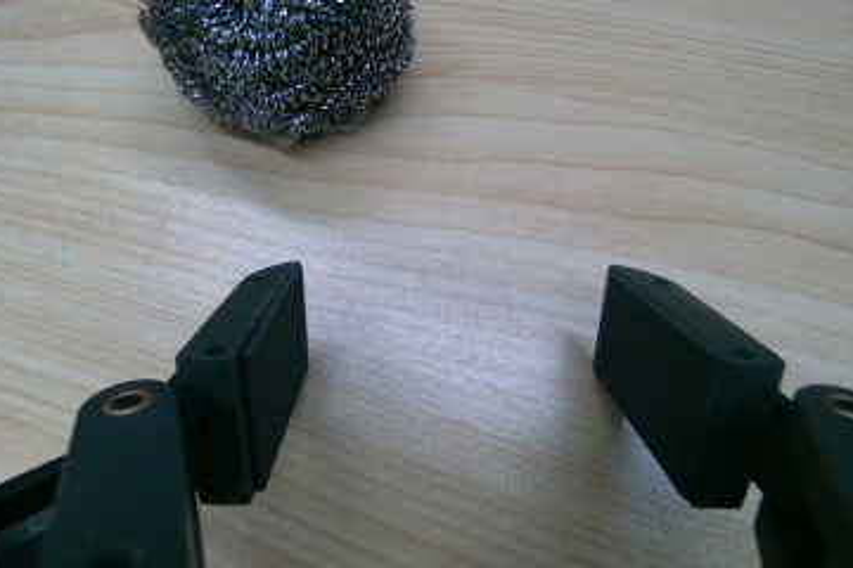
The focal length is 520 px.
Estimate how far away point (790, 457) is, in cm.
6.0
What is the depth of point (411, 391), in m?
0.107
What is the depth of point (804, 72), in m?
0.155
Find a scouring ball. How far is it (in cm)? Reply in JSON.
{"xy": [285, 65], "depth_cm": 11.2}
